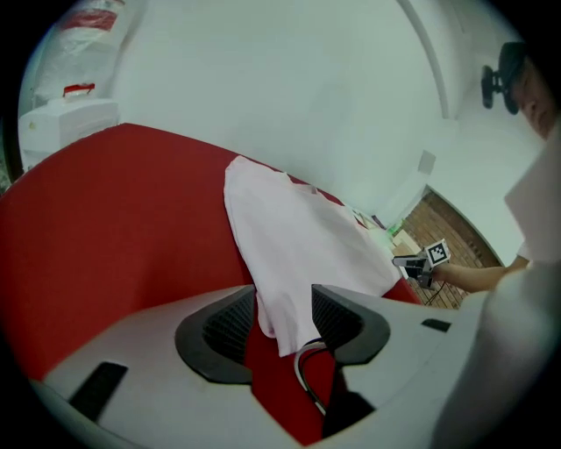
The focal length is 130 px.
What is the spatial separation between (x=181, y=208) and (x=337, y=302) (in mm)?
217

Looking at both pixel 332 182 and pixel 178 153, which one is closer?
pixel 178 153

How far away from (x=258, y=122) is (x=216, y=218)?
0.473 meters

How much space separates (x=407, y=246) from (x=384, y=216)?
76.9cm

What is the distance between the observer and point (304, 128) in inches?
20.43

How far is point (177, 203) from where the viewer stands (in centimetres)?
16.8

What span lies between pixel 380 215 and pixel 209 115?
1.588 metres

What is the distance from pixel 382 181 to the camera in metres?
0.921

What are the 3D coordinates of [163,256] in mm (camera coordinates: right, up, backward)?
(-127, -36, -109)

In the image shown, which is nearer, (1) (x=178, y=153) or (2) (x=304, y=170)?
(1) (x=178, y=153)

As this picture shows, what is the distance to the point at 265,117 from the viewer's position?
44.7 centimetres

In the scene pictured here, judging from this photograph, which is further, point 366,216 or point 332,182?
point 366,216

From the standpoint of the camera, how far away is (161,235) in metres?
0.122

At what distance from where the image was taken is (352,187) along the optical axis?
33.95 inches

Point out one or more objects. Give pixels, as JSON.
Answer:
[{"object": "cable", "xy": [299, 367]}]

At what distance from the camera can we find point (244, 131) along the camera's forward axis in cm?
45.8

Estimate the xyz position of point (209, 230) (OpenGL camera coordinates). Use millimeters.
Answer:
(-102, -11, -169)

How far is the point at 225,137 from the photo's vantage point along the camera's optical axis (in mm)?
450
